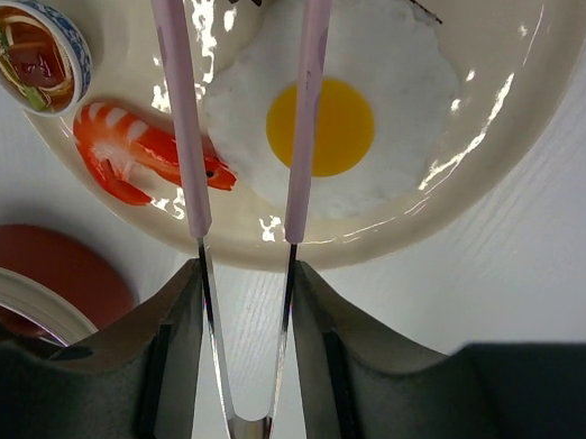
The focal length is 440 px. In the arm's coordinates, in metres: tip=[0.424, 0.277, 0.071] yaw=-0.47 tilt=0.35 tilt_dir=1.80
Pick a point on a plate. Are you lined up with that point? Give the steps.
Plate: pixel (540, 94)
Going straight down, the gripper lands at: (273, 195)
Error right in the image ≈ 0.088 m
Error up in the image ≈ 0.049 m
Image right, in the arm's axes = (cos(yaw), sin(yaw)) = (cos(-0.47), sin(-0.47)) = (0.892, -0.453)
Image up, in the arm's axes = (-sin(yaw), cos(yaw)) = (0.453, 0.892)
Move = error right × image right + error up × image up = 0.088 × (0.892, -0.453) + 0.049 × (0.453, 0.892) = (0.101, 0.004) m
New position = tip + move = (0.424, 0.277) + (0.101, 0.004) = (0.525, 0.281) m
Length of the move = √(0.101² + 0.004²) = 0.101 m
Lined up (within 0.02 m)? 0.101 ≥ 0.02, so no
